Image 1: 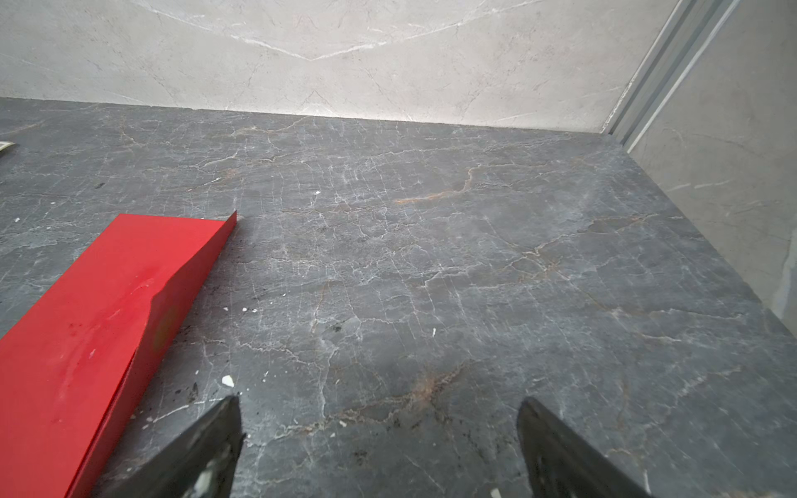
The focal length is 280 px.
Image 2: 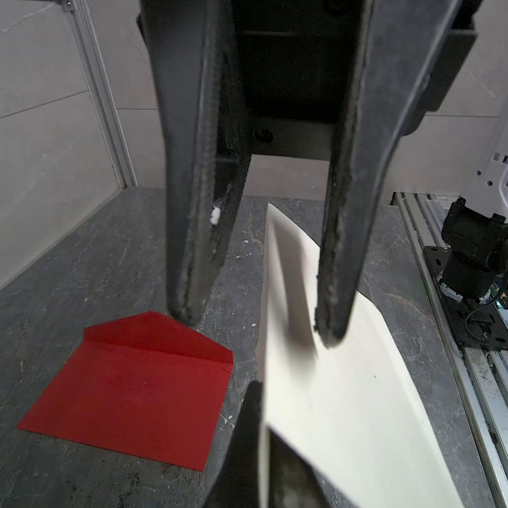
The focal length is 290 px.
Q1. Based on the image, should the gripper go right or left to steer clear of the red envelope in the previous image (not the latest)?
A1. right

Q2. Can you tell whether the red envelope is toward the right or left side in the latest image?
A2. left

